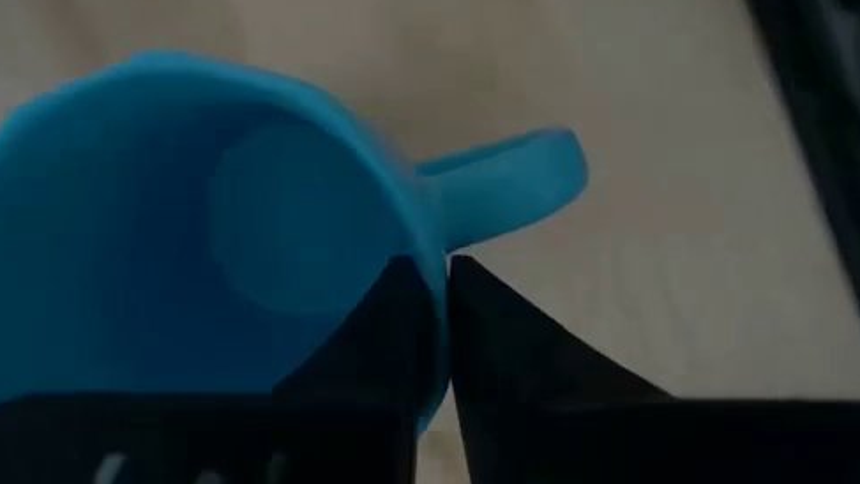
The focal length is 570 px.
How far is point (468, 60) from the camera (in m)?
0.19
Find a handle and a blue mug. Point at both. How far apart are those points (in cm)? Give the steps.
Handle: pixel (504, 182), depth ≈ 11.4 cm
Blue mug: pixel (191, 211), depth ≈ 16.2 cm
Gap in the image plane ≈ 7.9 cm
Depth gap = 16.2 − 11.4 = 4.8 cm
Distance = √(gap in the image plane² + depth gap²) = √(7.9² + 4.8²) = 9.2 cm
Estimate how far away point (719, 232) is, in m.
0.19
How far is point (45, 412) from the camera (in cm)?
3.4
